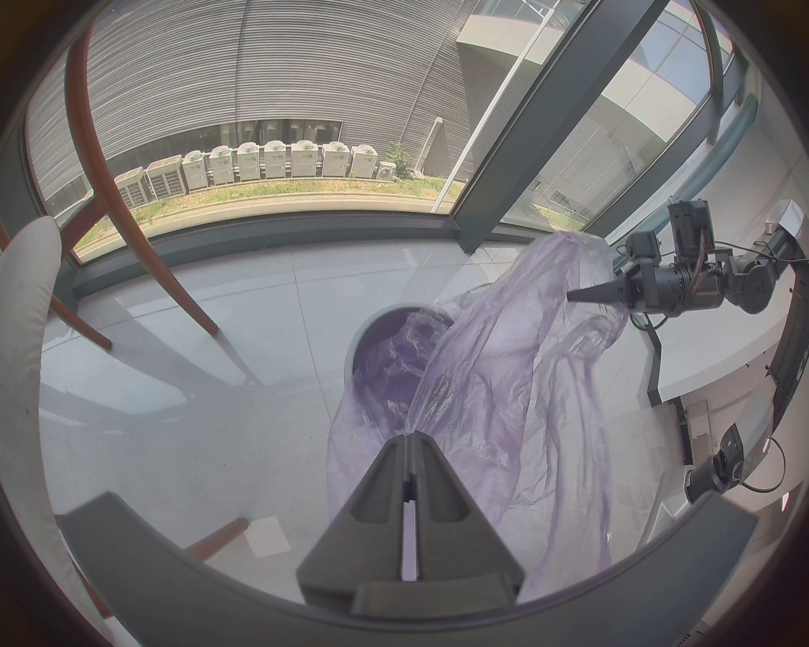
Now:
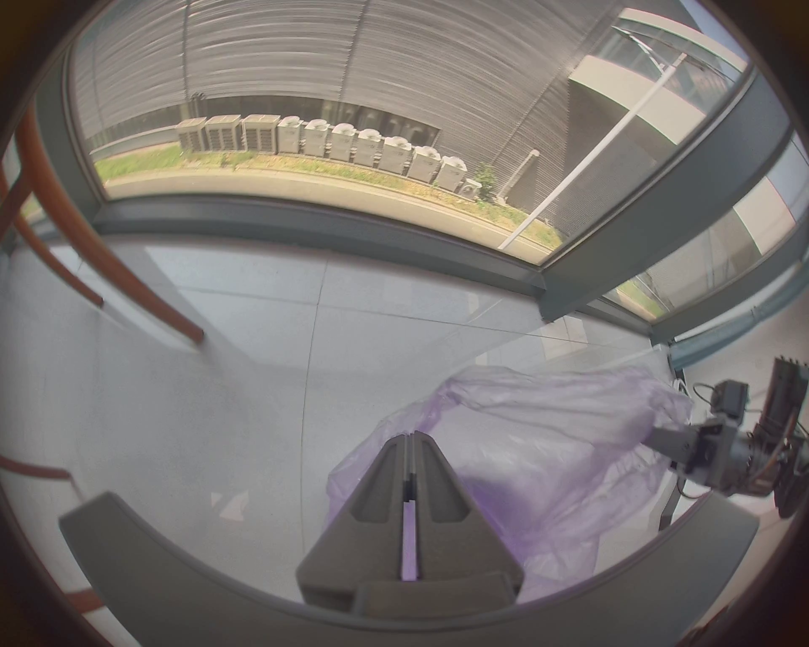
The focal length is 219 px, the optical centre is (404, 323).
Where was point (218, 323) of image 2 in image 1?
[224, 326]
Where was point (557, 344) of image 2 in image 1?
[484, 267]
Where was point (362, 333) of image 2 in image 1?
[334, 297]
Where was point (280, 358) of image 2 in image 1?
[283, 332]
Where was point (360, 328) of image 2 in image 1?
[332, 294]
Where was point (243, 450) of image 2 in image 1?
[279, 409]
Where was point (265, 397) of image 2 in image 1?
[282, 364]
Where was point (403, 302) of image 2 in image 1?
[356, 268]
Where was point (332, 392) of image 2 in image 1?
[329, 342]
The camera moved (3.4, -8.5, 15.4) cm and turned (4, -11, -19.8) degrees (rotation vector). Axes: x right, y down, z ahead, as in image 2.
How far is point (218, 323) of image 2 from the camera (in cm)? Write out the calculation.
Same point in image 1: (224, 326)
Lens distortion: too large to triangulate
Depth by eye: about 32.5 cm
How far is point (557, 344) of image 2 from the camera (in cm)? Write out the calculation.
Same point in image 1: (484, 267)
Lens distortion: too large to triangulate
Depth by eye: about 59.5 cm
